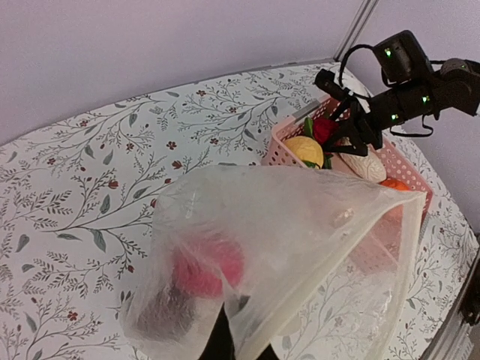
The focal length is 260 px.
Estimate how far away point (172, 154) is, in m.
0.409
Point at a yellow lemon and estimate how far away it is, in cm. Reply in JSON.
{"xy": [304, 146], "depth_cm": 38.0}
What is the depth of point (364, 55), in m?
0.677
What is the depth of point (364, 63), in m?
0.692
